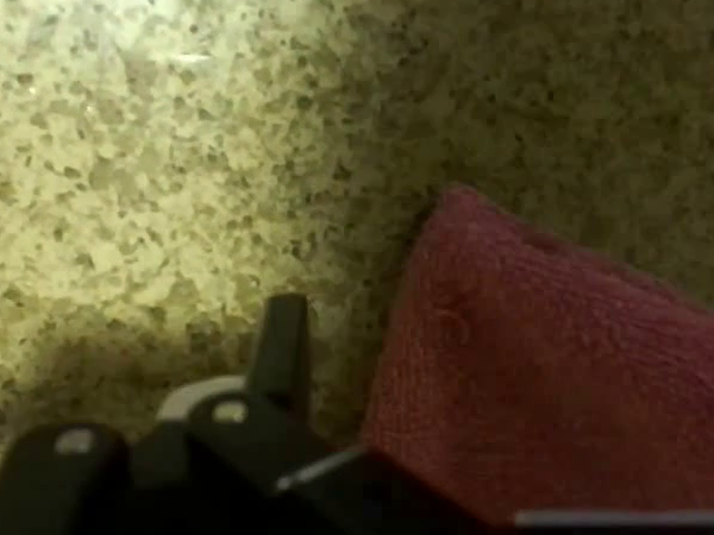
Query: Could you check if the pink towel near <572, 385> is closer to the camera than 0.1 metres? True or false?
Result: false
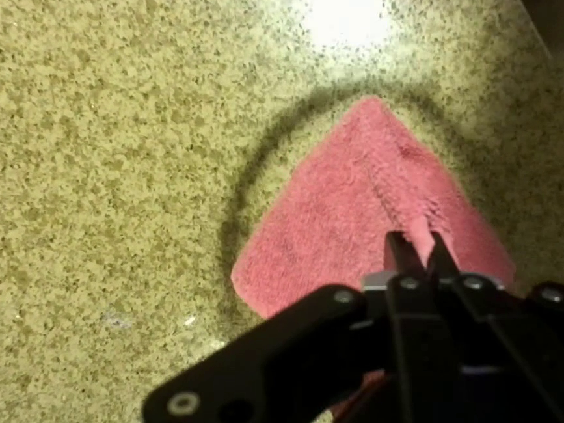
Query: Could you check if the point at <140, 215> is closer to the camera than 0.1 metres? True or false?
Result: false
